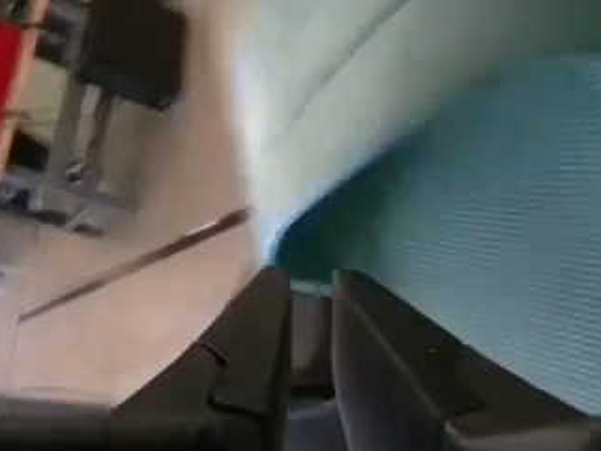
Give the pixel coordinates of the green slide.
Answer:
(560, 206)

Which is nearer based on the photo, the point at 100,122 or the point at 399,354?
the point at 399,354

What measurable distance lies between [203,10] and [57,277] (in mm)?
2137

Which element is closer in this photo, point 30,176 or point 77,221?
point 30,176

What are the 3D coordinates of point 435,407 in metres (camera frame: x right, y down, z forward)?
(0.013, 0.018, 0.062)

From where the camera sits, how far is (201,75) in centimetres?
312.8

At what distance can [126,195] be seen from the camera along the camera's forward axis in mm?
3548

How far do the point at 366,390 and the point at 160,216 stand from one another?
3.134m

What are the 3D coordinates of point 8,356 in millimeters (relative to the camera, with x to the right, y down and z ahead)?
(-2099, 940, 4269)

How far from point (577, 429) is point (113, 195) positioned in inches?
137.56

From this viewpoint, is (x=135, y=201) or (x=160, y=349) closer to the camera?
(x=160, y=349)

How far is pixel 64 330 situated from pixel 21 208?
0.844 metres

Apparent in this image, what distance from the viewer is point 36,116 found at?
3268mm

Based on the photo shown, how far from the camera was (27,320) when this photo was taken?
14.399 ft

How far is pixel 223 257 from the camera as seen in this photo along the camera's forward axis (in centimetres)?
251.0

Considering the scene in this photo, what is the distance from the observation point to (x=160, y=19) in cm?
328.9

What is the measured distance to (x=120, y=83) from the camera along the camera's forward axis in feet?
10.382

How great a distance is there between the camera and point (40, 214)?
3.495 meters
